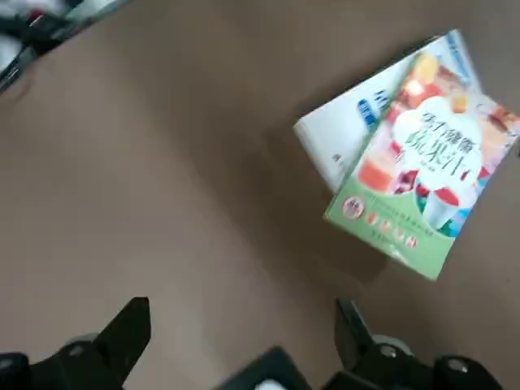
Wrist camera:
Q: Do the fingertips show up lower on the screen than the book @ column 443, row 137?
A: Yes.
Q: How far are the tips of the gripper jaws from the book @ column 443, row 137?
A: About 38.5 centimeters.
